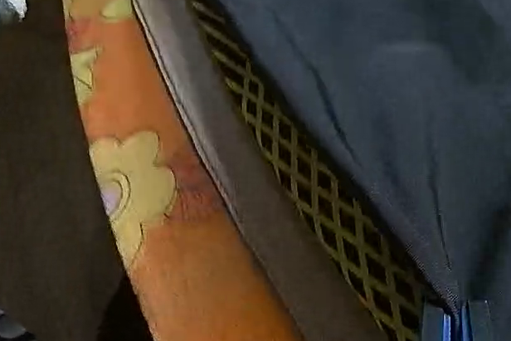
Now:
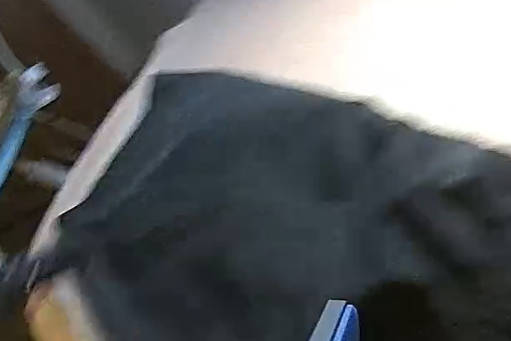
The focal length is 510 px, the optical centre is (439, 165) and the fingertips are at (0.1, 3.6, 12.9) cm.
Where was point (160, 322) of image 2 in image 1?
[297, 2]
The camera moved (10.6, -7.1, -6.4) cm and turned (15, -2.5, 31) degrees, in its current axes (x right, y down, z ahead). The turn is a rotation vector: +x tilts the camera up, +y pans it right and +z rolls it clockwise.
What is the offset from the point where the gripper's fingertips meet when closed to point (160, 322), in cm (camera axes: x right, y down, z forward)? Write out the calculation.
In image 1: (297, 2)
Lens distortion: too large to triangulate
Depth ≈ 26.5 cm
Right of the camera ≈ -16.9 cm
Down from the camera ≈ 9.5 cm
From the fingertips = (right, down, depth) - fingertips = (-16.9, 9.5, 26.5) - (0.1, 3.6, 12.9) = (-17.0, 5.9, 13.6) cm
Between the fingers? no
